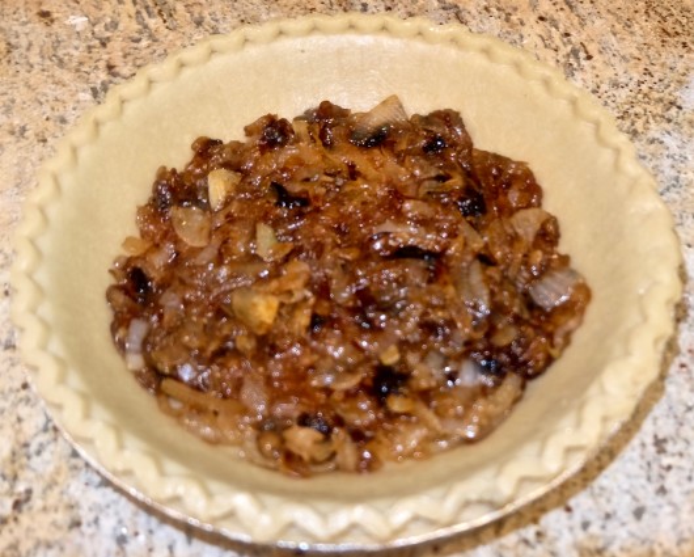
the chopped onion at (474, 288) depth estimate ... 47.0 centimetres
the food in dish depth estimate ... 47.0 centimetres
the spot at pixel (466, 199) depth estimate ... 49.4 centimetres
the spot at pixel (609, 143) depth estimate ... 50.7 centimetres
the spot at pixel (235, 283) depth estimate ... 48.0 centimetres
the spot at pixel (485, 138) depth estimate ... 55.2 centimetres
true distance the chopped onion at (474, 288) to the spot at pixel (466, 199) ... 4.1 centimetres
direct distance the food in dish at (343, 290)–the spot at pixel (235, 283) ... 4.2 centimetres
